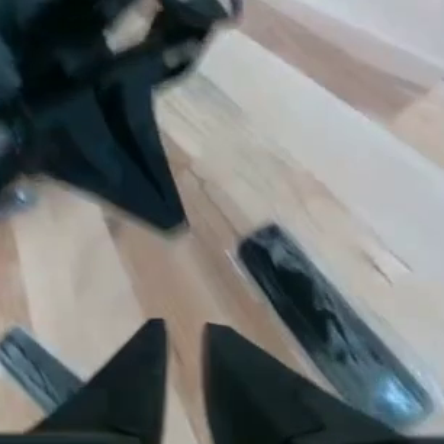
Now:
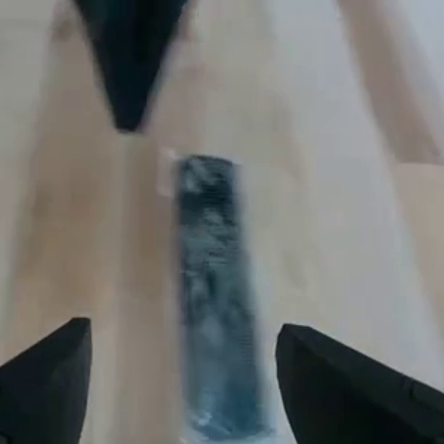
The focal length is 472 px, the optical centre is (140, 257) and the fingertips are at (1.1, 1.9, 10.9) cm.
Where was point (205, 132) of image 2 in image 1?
[243, 213]
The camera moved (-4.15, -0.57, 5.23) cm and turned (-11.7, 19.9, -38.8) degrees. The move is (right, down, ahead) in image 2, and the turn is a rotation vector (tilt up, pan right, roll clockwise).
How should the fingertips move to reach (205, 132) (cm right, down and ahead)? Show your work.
Match in image 1: (243, 213)
Lens distortion: small
Corrected for the turn = (243, 213) rotated by (11.7, -19.9, 38.8) degrees = (126, 143)
Parallax in x = 126 - 205 = -79 px
Pixels from centre = 126 - 140 = -14 px
Depth = (focal length * move right - pixels from centre * move ahead) / parallax = (472 * (-4.15) - (-14) * 5.23) / (-79) = (-1958.8 - (-73.22)) / (-79) = -1885.58 / (-79) = 23.9 cm
Right of the camera = (x - centre x) * depth / focal length = (205 - 140) * 23.9 / 472 = 3.3 cm
Down from the camera = (y - centre y) * depth / focal length = (132 - 257) * 23.9 / 472 = -6.3 cm
From the fingertips = (right, down, depth) - fingertips = (3.3, -6.3, 23.9) - (1.1, 1.9, 10.9) = (2.2, -8.2, 13.0) cm
Would the fingertips close on that exact spot? no
